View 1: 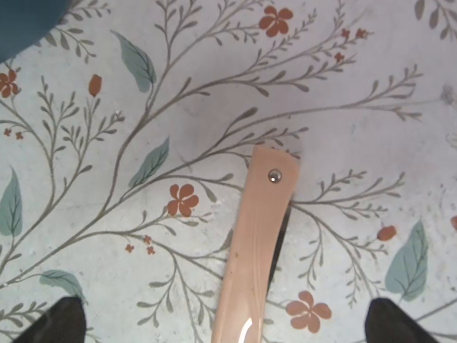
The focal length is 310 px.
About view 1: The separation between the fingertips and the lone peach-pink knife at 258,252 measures 0.046 m.
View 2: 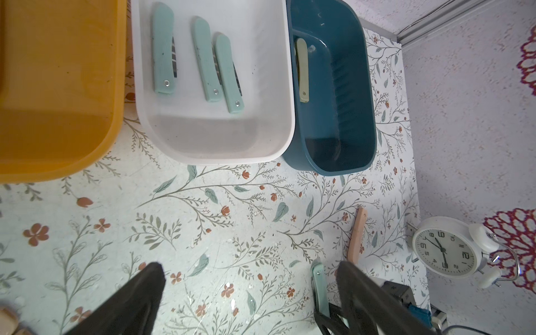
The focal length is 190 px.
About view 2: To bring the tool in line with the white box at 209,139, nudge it left.
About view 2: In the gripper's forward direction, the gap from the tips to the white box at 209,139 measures 0.159 m.
